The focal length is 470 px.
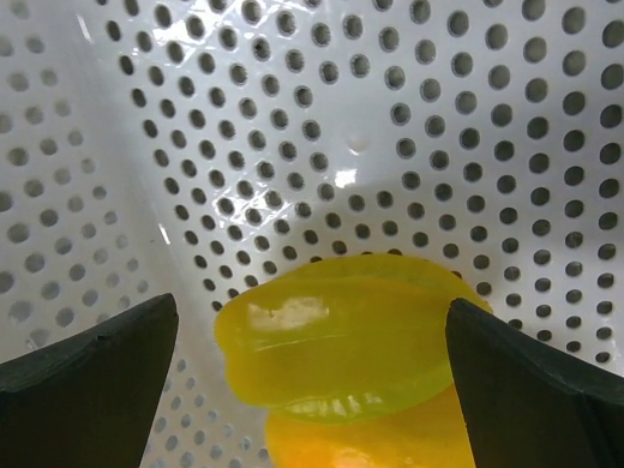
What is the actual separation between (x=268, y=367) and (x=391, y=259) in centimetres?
5.9

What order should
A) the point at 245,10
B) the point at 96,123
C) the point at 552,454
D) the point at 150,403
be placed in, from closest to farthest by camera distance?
1. the point at 552,454
2. the point at 150,403
3. the point at 245,10
4. the point at 96,123

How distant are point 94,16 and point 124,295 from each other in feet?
0.35

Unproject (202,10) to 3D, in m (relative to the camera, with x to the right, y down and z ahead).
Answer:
(-0.037, -0.075, 0.161)

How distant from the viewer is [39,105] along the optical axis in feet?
0.54

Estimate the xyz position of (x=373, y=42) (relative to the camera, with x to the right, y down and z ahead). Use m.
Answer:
(0.020, -0.061, 0.152)

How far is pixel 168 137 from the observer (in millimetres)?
186

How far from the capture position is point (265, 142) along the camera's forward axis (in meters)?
0.18

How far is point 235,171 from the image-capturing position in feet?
0.61

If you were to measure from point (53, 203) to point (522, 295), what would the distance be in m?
0.18

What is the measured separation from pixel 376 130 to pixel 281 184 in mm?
42

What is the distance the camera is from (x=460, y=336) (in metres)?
0.13

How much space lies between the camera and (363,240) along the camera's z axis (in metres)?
0.18

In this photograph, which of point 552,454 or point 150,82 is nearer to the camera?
point 552,454

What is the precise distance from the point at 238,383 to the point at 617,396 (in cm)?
12.7

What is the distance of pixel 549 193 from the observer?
6.24 inches

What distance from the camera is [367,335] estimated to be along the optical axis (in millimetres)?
154

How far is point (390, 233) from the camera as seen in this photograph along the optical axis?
18.0 cm

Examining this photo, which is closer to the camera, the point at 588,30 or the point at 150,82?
the point at 588,30

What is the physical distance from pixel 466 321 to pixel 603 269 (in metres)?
0.07

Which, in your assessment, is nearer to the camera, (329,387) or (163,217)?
(329,387)

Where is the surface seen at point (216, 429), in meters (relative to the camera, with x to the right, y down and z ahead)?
(-0.047, 0.097, 0.231)

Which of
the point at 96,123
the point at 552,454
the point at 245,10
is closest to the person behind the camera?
the point at 552,454
